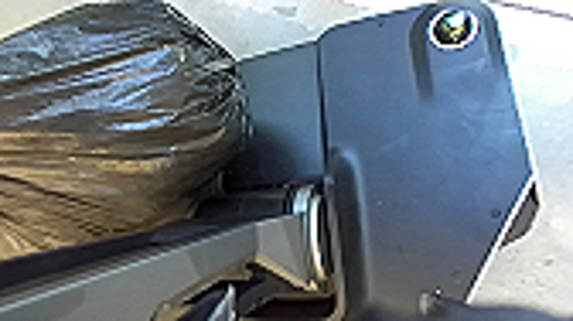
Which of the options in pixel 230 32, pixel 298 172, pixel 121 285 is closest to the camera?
pixel 121 285

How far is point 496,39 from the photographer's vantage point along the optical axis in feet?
1.231

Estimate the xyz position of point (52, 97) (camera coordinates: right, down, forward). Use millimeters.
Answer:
(-192, -52, 254)

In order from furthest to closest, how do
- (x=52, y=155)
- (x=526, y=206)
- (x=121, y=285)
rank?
(x=526, y=206), (x=52, y=155), (x=121, y=285)

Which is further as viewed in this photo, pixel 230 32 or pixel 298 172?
pixel 230 32

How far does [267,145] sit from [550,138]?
0.538m

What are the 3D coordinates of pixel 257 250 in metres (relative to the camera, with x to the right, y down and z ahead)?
(-0.024, 0.078, 0.264)

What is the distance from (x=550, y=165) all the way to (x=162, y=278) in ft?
2.317

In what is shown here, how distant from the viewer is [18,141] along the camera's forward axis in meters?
0.245

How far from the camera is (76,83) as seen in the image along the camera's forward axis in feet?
0.854

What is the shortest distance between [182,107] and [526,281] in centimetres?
69.0

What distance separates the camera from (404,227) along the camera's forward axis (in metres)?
0.381

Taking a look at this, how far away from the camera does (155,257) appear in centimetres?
16.5

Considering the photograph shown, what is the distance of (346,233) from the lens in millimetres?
399

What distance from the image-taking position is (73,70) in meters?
0.260

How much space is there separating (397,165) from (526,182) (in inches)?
5.42

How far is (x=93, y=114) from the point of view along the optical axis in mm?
264

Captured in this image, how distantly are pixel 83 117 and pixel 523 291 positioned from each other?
0.762 metres

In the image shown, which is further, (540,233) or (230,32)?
(230,32)

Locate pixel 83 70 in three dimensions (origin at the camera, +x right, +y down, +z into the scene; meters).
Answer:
(-0.172, -0.077, 0.262)

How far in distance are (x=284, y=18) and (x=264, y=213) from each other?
58.1 cm

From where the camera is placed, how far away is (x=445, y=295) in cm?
35.2

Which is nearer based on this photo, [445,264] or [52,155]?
[52,155]
